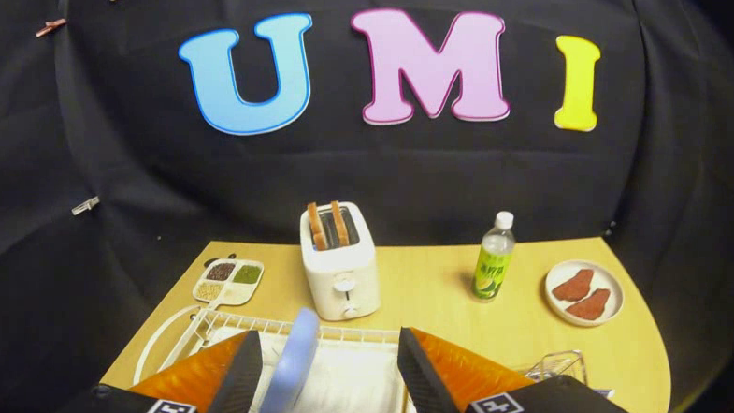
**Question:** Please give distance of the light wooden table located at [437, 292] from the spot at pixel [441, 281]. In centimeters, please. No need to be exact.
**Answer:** around 4 centimeters

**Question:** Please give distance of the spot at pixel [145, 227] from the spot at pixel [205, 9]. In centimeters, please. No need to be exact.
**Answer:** around 73 centimeters

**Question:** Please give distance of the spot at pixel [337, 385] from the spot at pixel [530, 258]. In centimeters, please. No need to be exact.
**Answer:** around 54 centimeters

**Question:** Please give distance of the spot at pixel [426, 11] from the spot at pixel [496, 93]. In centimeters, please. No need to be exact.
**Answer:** around 26 centimeters

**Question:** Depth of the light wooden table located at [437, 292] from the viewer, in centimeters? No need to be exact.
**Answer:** around 59 centimeters

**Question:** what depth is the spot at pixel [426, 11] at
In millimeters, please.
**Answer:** around 518 millimeters

